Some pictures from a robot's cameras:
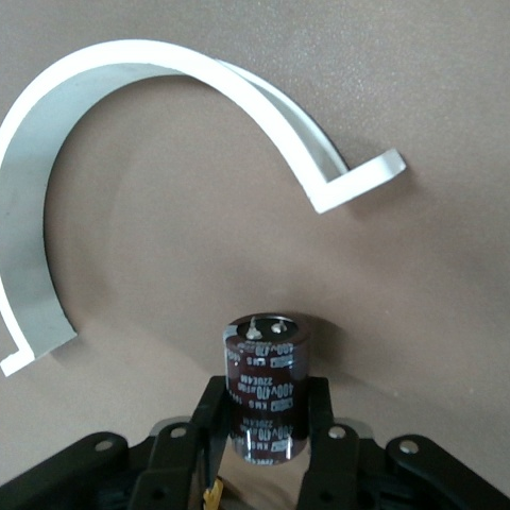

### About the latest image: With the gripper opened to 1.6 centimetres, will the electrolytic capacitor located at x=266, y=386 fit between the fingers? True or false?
False

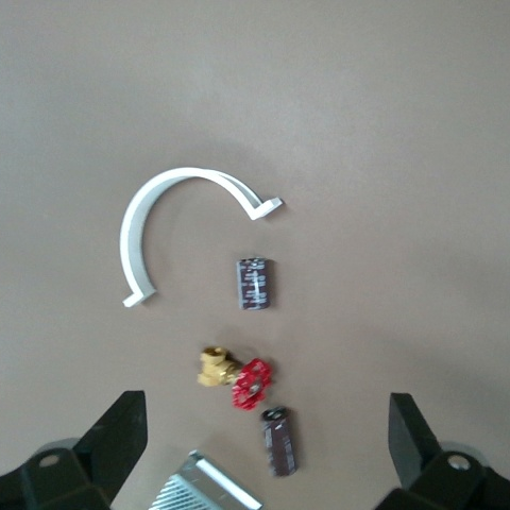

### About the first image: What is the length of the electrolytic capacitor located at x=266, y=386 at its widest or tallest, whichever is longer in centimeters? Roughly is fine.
close to 5 centimetres

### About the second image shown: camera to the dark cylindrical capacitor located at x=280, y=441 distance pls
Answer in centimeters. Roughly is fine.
Close to 41 centimetres.

